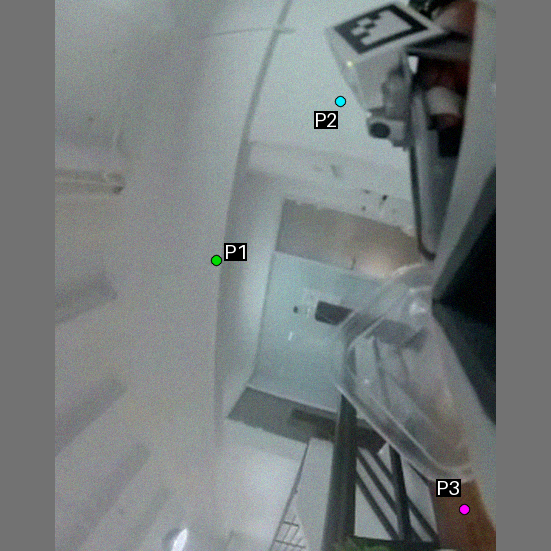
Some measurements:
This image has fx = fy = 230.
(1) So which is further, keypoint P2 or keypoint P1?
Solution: keypoint P1
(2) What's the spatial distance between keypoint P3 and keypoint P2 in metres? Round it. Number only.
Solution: 2.5
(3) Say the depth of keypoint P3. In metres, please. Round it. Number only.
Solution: 0.3
